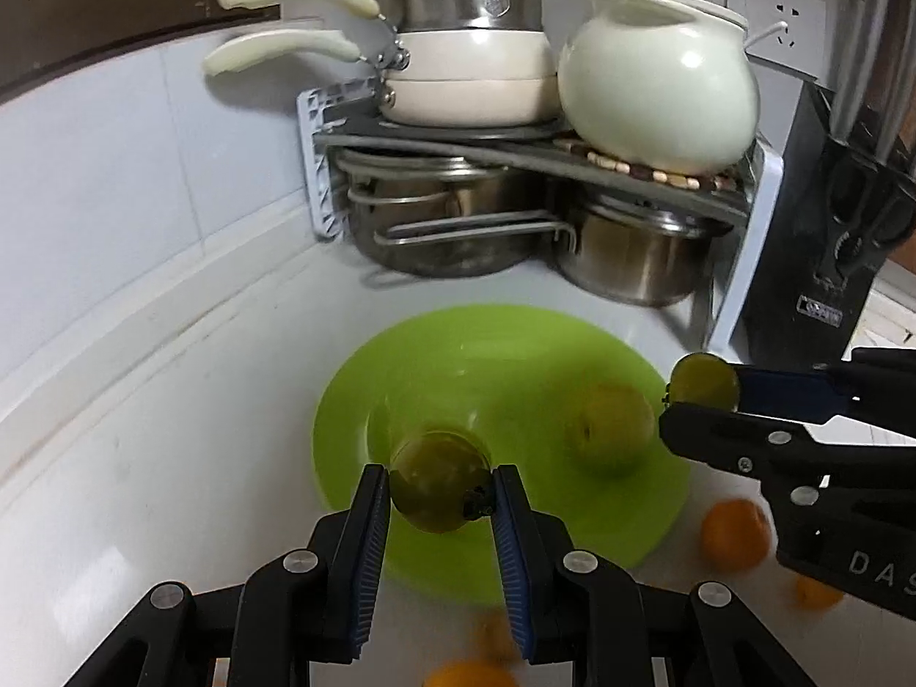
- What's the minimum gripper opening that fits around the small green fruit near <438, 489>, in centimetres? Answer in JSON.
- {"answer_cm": 2.5}
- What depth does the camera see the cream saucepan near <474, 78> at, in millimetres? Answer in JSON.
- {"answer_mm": 300}
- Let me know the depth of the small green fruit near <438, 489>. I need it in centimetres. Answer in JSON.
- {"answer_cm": 11.1}
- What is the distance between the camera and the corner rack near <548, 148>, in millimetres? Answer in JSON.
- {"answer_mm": 307}
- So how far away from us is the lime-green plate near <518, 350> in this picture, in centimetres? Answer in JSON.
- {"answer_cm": 31.5}
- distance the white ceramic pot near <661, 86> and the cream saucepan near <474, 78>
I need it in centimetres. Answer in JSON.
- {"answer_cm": 14.8}
